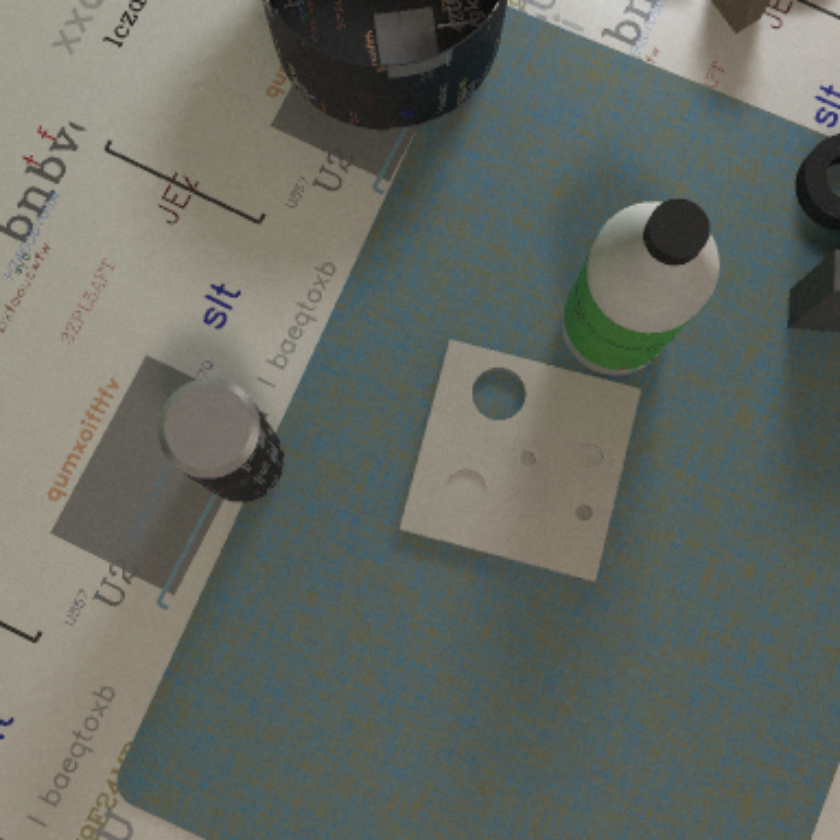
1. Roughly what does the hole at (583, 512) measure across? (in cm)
1
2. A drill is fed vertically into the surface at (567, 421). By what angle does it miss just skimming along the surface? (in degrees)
90
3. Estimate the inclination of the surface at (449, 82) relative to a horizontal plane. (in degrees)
89
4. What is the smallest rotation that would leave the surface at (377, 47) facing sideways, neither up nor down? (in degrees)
90
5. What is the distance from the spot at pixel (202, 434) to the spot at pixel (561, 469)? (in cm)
24
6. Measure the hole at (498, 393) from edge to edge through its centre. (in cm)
3
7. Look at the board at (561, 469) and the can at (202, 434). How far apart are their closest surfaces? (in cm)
8
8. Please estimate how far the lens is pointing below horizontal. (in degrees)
80
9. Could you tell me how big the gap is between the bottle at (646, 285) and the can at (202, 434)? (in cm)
19
